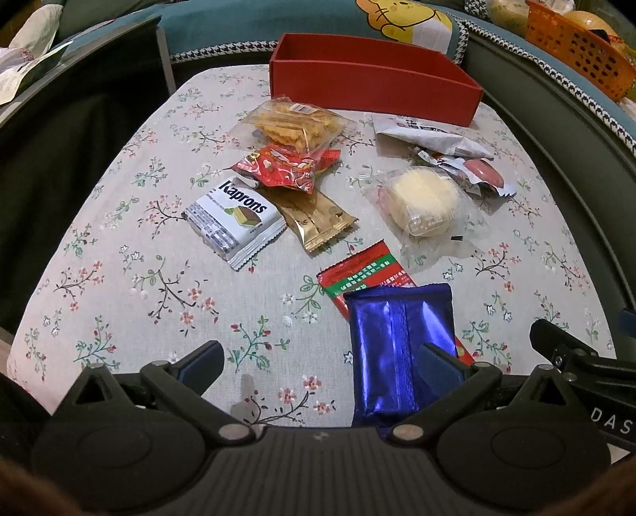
The camera depth at the spot at (382,119) is 31.1 centimetres.
From the viewpoint of this photo, the spot at (471,403) is 6.8 centimetres away.
Looking at the spot at (163,399) and the spot at (396,95), the camera sits closer to the spot at (163,399).
The z-distance from the camera to the spot at (258,381) is 18.4 centimetres.
Ranking the spot at (305,425) and the spot at (549,154) by depth, the farther comes out as the spot at (549,154).
The segment joining the spot at (471,403) and the spot at (163,399) has a length of 8.6 centimetres.
